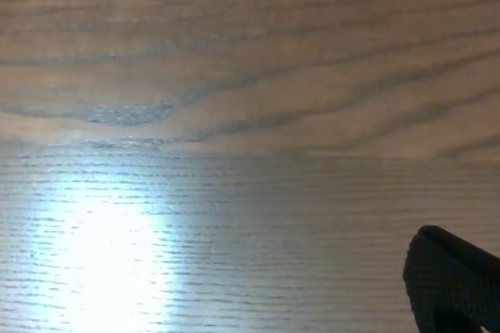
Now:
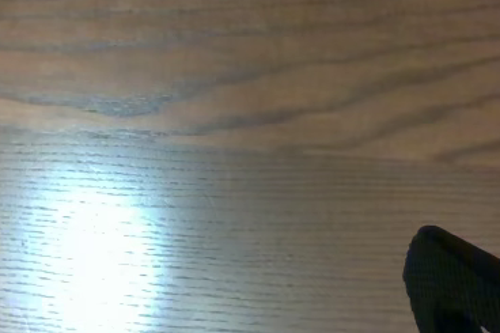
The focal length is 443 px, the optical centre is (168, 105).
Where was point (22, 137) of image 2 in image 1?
[27, 150]
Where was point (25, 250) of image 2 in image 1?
[34, 262]
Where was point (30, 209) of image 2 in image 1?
[38, 221]
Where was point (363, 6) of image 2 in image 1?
[359, 6]
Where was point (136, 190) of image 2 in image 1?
[142, 198]
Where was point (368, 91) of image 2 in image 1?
[369, 90]
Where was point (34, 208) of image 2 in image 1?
[42, 220]
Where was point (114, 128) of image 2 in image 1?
[118, 137]
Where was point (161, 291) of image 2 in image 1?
[171, 298]
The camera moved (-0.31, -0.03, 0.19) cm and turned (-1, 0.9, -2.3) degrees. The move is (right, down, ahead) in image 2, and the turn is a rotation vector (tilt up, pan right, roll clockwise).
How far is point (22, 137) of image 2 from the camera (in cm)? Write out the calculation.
Same point in image 1: (27, 150)
Lens distortion: small
Without the rotation = (27, 150) rotated by (1, -0.9, 2.3) degrees = (18, 137)
Disparity in x = 18 - 22 = -4 px, too small to triangulate
Depth ≈ 25.5 cm
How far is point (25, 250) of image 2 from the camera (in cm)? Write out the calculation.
Same point in image 1: (34, 262)
Lens distortion: small
Without the rotation = (34, 262) rotated by (1, -0.9, 2.3) degrees = (21, 248)
Disparity in x = 21 - 25 = -4 px, too small to triangulate
Depth ≈ 26.8 cm
